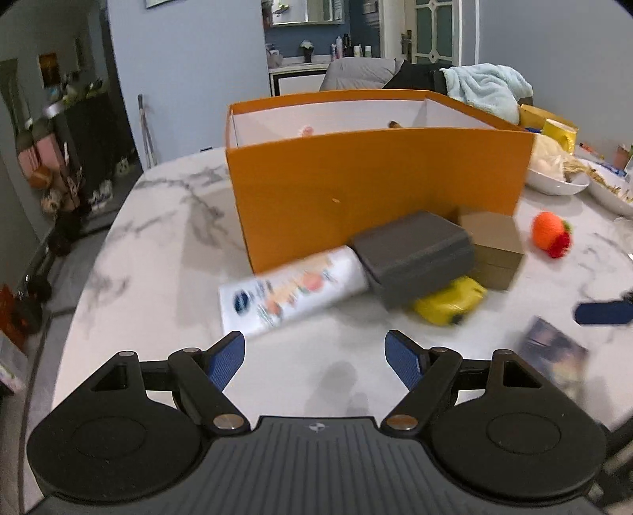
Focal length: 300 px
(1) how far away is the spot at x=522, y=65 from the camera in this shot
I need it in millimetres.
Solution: Approx. 720 mm
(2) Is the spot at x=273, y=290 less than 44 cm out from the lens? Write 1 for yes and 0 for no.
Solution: 1
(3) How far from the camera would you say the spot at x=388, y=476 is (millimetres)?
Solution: Approx. 44 mm
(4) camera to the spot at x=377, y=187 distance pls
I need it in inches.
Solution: Approx. 8.4 in
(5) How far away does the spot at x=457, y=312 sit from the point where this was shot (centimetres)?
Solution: Approx. 19.0 cm
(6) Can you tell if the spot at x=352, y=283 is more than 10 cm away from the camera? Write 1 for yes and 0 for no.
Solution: 1
